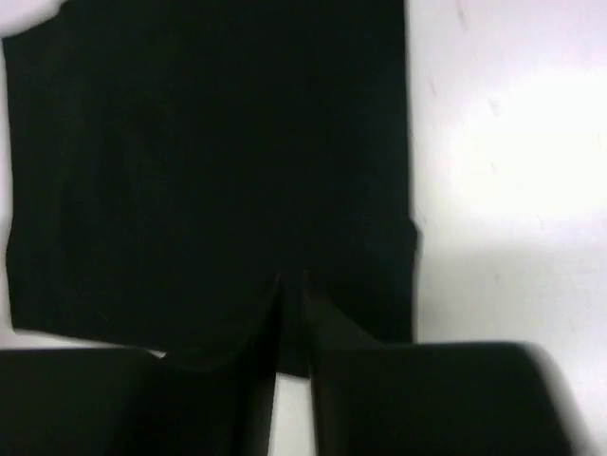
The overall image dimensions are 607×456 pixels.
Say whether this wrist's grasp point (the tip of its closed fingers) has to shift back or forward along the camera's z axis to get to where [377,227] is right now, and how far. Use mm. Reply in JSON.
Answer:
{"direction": "forward", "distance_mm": 62}

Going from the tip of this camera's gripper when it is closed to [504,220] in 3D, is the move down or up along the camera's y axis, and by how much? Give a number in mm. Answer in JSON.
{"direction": "up", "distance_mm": 25}

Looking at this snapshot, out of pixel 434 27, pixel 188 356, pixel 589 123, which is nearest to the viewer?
pixel 188 356

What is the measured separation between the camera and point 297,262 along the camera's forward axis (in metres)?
0.235

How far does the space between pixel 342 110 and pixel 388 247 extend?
8.4 centimetres

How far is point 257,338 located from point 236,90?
0.673ft

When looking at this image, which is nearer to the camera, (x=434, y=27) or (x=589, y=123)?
(x=589, y=123)

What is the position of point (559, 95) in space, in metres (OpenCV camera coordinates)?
(0.120, -0.064, 0.174)

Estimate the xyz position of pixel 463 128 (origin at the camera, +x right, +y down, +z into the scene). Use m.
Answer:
(0.082, -0.053, 0.192)

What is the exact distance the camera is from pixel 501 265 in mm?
187

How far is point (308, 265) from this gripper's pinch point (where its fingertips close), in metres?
0.083

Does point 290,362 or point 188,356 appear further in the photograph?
point 290,362

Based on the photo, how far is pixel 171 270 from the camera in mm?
279

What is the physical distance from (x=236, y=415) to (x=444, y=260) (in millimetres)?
162

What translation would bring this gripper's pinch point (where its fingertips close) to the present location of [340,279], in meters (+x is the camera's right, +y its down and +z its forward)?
(0.026, 0.009, 0.073)

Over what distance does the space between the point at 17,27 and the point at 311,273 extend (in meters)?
0.381

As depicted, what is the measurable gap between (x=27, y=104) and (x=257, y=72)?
10.34 inches

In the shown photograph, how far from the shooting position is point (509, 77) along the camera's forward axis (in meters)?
0.182

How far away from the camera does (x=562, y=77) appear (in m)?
0.173

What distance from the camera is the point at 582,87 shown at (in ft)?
0.556

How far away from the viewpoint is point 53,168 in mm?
339

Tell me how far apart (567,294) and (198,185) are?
0.229m

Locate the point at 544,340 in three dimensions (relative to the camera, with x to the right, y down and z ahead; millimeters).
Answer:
(117, 53, 180)

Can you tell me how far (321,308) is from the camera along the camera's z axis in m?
0.107

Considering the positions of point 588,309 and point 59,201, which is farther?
point 59,201

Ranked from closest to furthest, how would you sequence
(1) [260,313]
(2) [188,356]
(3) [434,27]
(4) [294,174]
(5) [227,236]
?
(2) [188,356], (1) [260,313], (3) [434,27], (4) [294,174], (5) [227,236]

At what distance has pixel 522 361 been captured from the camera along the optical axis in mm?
33
